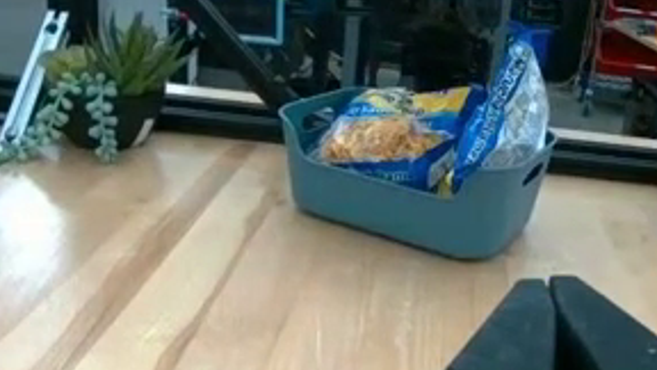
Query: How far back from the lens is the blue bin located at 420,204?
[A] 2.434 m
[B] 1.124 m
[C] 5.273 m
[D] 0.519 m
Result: D
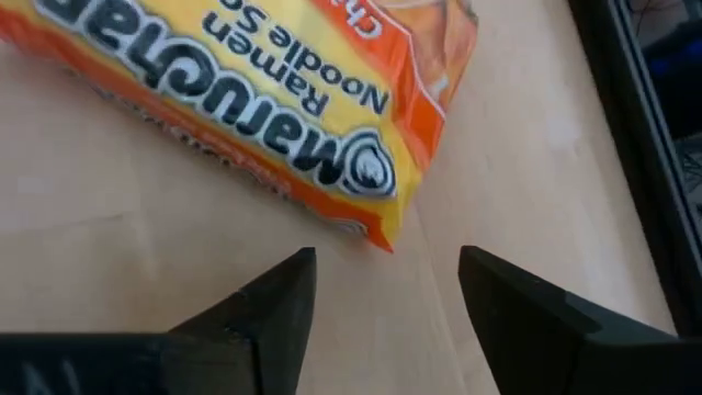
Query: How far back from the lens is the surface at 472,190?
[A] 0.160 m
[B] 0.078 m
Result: A
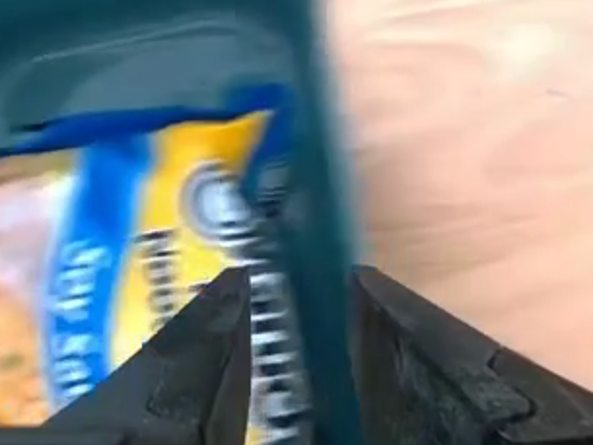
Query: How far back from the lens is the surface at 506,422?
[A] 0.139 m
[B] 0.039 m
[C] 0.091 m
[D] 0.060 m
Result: D
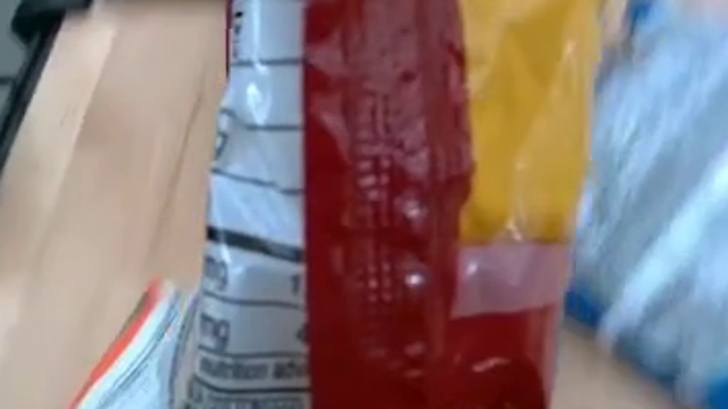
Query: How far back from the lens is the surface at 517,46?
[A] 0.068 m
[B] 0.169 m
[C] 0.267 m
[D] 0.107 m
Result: A
